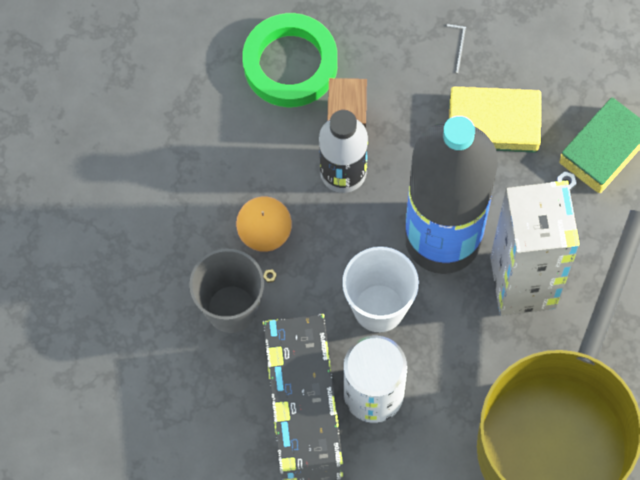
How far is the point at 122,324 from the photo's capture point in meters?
2.016

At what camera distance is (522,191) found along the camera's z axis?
6.020 feet

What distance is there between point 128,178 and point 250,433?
33.8 centimetres

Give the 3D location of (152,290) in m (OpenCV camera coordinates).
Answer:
(-0.191, 0.057, 2.030)

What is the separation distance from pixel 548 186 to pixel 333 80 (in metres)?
0.326

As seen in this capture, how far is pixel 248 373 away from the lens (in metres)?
1.995

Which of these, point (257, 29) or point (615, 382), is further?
point (257, 29)

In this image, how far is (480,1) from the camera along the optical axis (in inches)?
84.60

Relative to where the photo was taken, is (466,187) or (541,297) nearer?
(466,187)

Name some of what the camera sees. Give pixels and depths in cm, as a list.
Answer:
- cup (380, 287): 202.3 cm

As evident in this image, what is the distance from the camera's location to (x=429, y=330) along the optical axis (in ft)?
6.592

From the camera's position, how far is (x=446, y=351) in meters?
2.000

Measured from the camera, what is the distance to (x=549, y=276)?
6.235 ft

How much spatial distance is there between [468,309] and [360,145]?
0.739 feet

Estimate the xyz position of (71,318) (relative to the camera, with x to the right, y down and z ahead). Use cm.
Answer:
(-28.1, 8.9, 201.9)

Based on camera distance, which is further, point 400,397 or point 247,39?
point 247,39

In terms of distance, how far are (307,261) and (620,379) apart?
38.5cm

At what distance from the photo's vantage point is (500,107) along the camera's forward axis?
2070 mm
